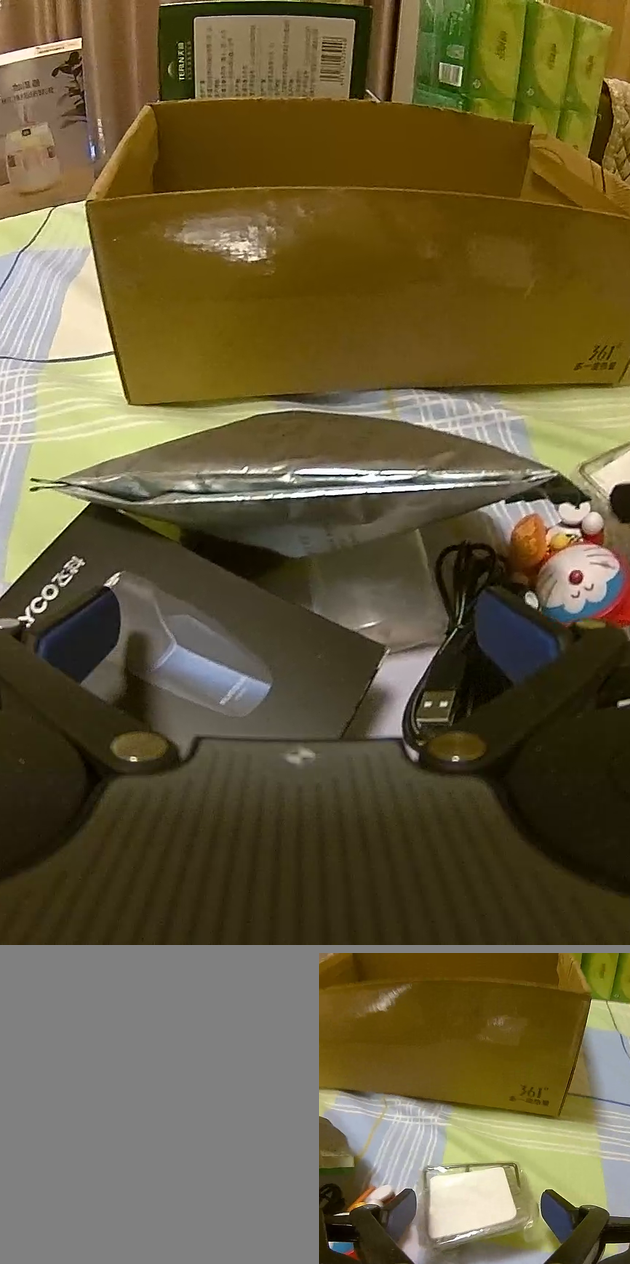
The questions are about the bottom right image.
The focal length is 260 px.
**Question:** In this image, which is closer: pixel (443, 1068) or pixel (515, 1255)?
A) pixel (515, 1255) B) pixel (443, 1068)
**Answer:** A)

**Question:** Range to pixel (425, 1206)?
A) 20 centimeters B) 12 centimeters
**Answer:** B)

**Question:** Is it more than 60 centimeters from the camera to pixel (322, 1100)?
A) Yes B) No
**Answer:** B)

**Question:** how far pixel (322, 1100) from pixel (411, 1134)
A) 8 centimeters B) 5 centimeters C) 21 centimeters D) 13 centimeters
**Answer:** D)

